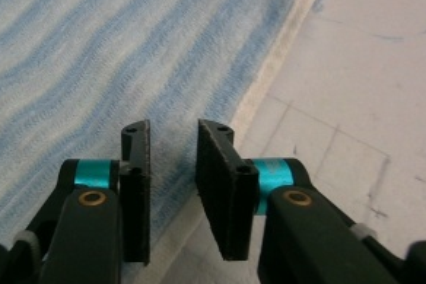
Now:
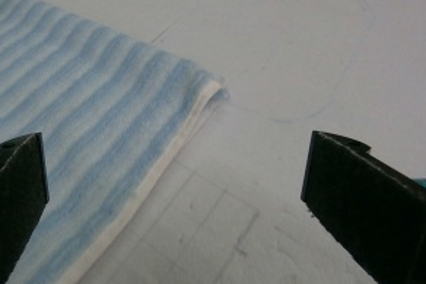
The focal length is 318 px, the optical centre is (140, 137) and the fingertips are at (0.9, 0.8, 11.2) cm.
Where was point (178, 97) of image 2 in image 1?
[260, 4]
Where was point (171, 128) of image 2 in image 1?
[258, 46]
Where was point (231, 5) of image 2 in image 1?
out of view
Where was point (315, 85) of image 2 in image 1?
out of view
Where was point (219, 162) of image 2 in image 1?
[323, 91]
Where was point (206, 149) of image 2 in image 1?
[299, 74]
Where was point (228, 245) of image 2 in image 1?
[358, 203]
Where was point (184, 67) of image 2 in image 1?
out of view
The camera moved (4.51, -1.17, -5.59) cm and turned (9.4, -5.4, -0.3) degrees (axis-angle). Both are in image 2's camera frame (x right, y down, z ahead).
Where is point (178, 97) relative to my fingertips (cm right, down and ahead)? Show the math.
Same point in image 1: (260, 4)
Lens distortion: small
Corrected for the turn = (260, 4) rotated by (-9.4, 5.4, 0.3) degrees = (289, 59)
Parallax in x = 289 − 178 = 111 px
Pixels from centre = 289 − 140 = 149 px
Depth = (focal length × move right − pixels from centre × move ahead) ÷ parallax = (318 × 4.51 − 149 × (-5.59)) ÷ 111 = (1434.18 − (-832.91)) ÷ 111 = 2267.09 ÷ 111 = 20.4 cm
Right of the camera = (x − centre x) × depth ÷ focal length = (178 − 140) × 20.4 ÷ 318 = 2.4 cm
Down from the camera = (y − centre y) × depth ÷ focal length = (97 − 137) × 20.4 ÷ 318 = -2.6 cm
Offset = (right, down, depth) − fingertips = (2.4, -2.6, 20.4) − (0.9, 0.8, 11.2) = (1.5, -3.4, 9.2) cm
Between the fingers? no
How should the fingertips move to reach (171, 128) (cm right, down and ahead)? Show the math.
Same point in image 1: (258, 46)
Lens distortion: small
Corrected for the turn = (258, 46) rotated by (-9.4, 5.4, 0.3) degrees = (289, 99)
Parallax in x = 289 − 171 = 118 px
Pixels from centre = 289 − 140 = 149 px
Depth = (focal length × move right − pixels from centre × move ahead) ÷ parallax = (318 × 4.51 − 149 × (-5.59)) ÷ 118 = (1434.18 − (-832.91)) ÷ 118 = 2267.09 ÷ 118 = 19.2 cm
Right of the camera = (x − centre x) × depth ÷ focal length = (171 − 140) × 19.2 ÷ 318 = 1.9 cm
Down from the camera = (y − centre y) × depth ÷ focal length = (128 − 137) × 19.2 ÷ 318 = -0.5 cm
Offset = (right, down, depth) − fingertips = (1.9, -0.5, 19.2) − (0.9, 0.8, 11.2) = (1.0, -1.3, 8.0) cm
Between the fingers? no
